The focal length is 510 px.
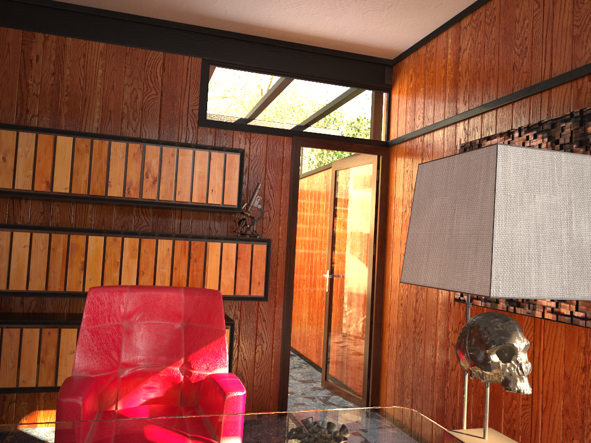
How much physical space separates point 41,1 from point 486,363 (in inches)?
128

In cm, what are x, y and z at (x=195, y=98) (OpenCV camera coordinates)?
(-66, -81, 336)

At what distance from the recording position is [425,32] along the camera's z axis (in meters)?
3.29

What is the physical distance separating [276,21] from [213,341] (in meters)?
2.09

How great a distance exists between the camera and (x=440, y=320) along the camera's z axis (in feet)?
9.86

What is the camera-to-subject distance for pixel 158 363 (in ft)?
7.19

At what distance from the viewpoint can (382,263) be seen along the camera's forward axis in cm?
372

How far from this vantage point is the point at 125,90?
3237 mm

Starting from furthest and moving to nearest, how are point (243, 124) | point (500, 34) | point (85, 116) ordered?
point (243, 124) → point (85, 116) → point (500, 34)

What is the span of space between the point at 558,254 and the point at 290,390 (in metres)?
3.51

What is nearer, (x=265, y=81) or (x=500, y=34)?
(x=500, y=34)

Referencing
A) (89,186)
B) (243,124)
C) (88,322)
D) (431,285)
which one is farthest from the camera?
(243,124)

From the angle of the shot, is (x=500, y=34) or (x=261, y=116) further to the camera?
(x=261, y=116)

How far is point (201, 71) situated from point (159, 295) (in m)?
1.75

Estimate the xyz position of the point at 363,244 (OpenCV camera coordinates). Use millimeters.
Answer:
(518, 174, 3913)

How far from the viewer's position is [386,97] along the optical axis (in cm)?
381

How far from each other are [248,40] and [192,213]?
1231 millimetres

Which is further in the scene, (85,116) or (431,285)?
(85,116)

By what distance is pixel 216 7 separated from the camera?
308 centimetres

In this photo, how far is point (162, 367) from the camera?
2.19m

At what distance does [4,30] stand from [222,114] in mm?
1365

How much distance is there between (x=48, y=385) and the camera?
2767 mm

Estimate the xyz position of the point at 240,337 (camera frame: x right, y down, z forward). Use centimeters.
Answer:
(-37, 77, 340)
